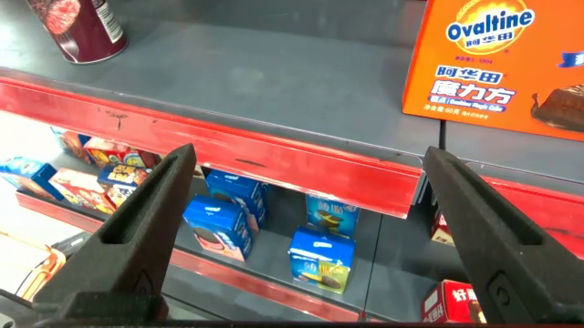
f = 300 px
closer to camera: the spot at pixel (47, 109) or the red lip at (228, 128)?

the red lip at (228, 128)

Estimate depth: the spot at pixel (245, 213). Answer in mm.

552 millimetres

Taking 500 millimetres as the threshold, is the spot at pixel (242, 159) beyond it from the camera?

no

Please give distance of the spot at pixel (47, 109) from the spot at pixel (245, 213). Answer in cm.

33.2 centimetres

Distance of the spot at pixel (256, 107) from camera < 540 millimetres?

yes

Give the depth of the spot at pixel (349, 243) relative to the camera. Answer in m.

0.474 metres

